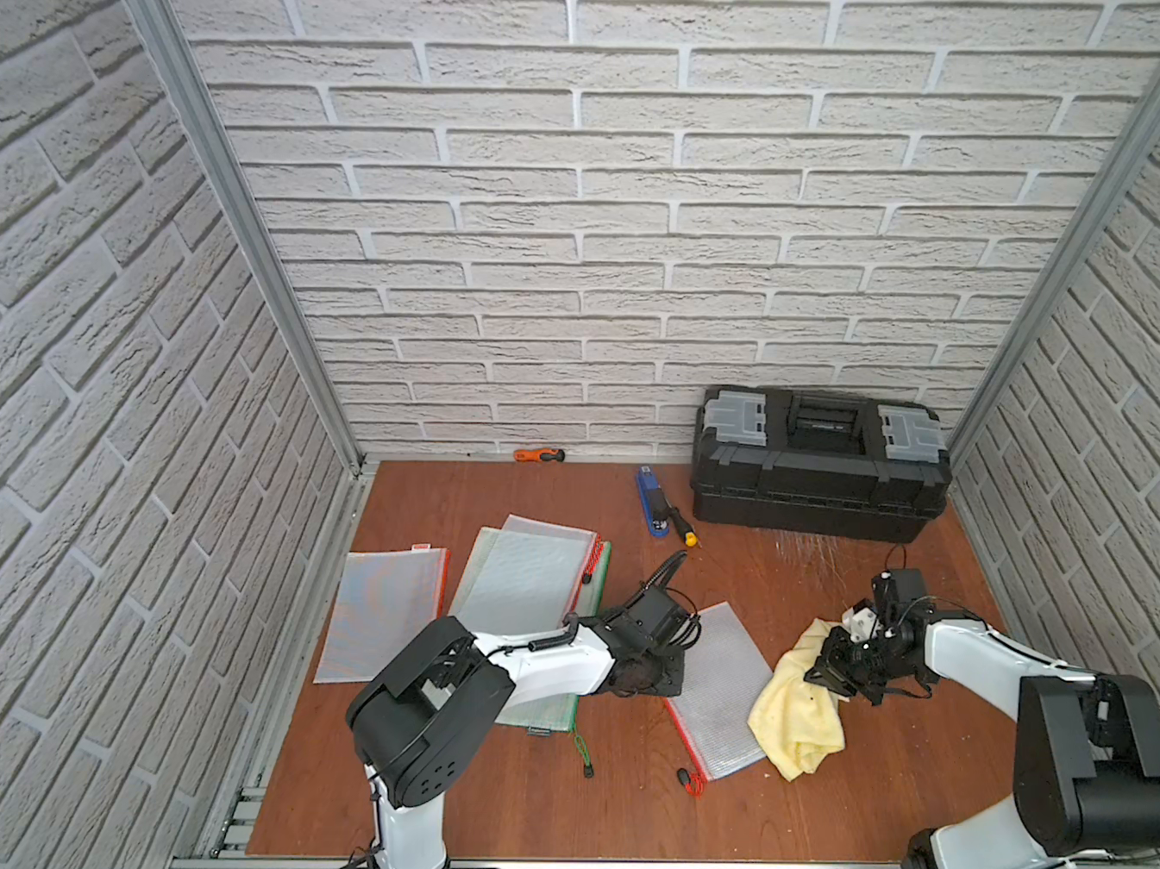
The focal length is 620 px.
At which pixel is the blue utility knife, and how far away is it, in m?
(655, 500), 1.158 m
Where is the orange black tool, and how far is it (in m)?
(519, 455), 1.237 m
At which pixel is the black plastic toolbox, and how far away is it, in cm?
(767, 457), 100.3 cm
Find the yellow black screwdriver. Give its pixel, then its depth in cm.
(689, 535), 109.3 cm
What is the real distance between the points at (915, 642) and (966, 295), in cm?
62.9
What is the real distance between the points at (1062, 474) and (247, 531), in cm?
122.9
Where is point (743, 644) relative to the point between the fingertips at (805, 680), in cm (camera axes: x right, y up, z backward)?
-7.9, 4.1, -6.7
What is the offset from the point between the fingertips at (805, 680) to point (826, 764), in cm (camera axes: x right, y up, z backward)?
1.3, -10.2, 5.5
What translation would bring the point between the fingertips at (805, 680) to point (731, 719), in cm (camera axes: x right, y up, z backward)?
-11.4, -5.0, 2.5
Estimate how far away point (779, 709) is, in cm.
90.7
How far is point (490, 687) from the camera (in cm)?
49.1
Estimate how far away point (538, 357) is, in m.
1.094
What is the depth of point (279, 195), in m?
0.880
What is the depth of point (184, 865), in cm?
79.9
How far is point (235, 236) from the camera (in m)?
0.885
